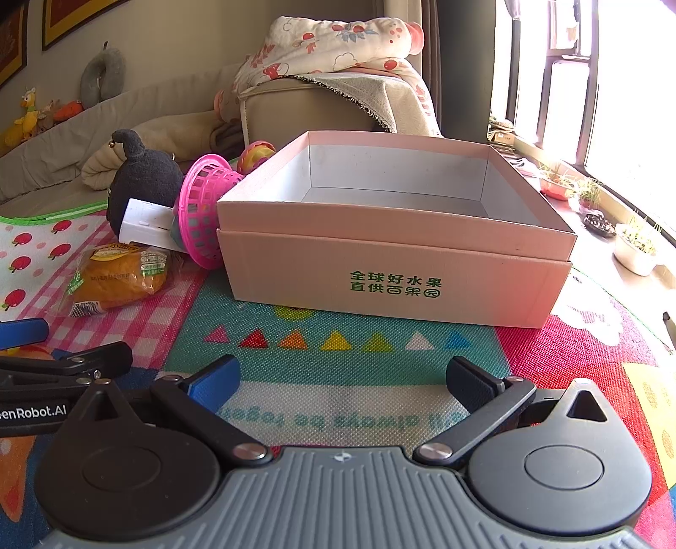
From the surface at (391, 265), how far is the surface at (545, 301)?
About 9.5 cm
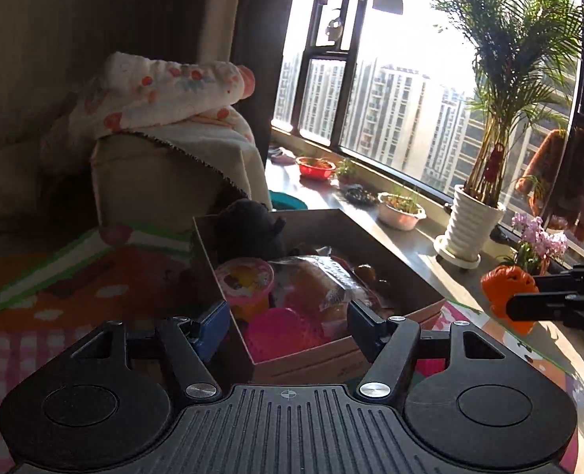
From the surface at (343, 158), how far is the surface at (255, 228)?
About 236.0 cm
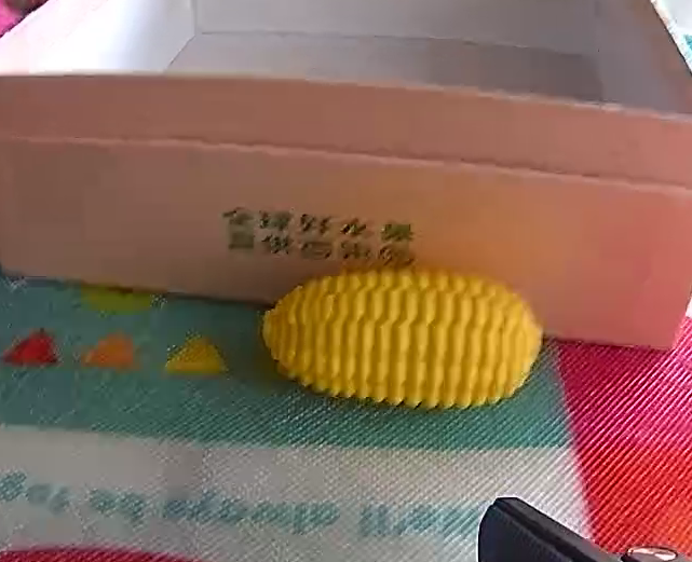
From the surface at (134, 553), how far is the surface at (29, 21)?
About 16.0 cm
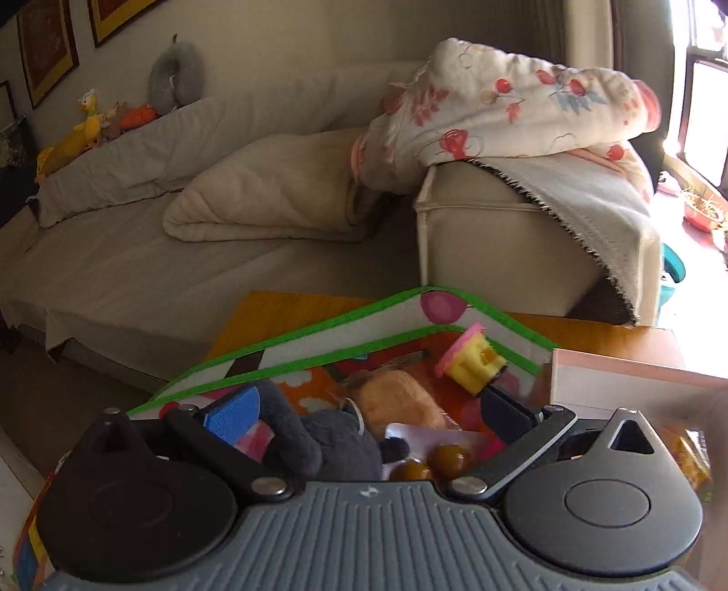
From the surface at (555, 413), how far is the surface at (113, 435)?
About 12.2 cm
